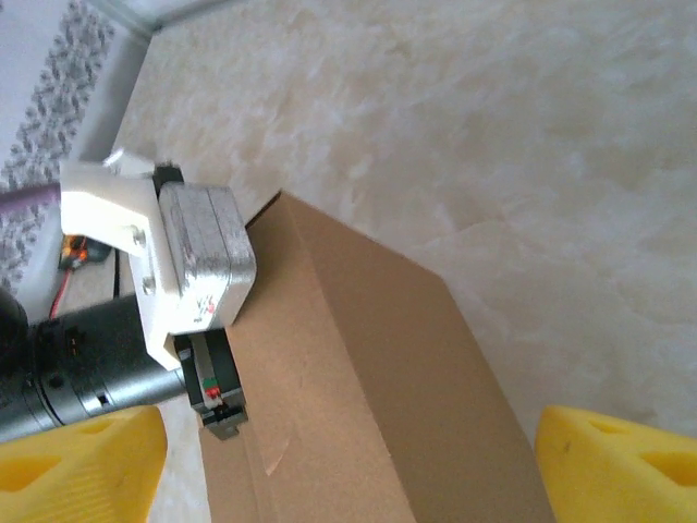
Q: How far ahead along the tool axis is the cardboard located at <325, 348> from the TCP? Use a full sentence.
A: In the gripper's forward direction, the gap from the tips to the cardboard measures 4.0 centimeters.
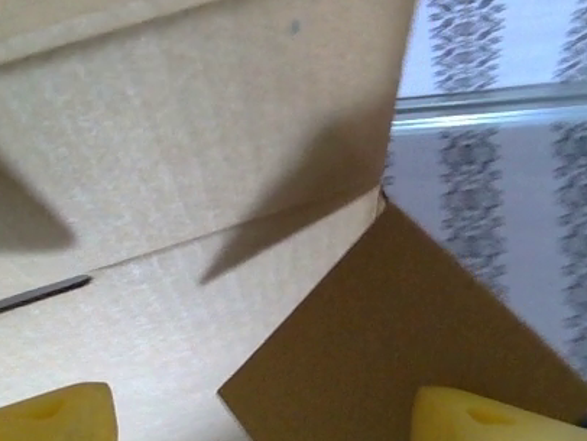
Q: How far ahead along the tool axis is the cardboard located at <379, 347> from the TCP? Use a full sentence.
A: In the gripper's forward direction, the gap from the tips to the cardboard located at <379, 347> measures 1.5 centimeters.
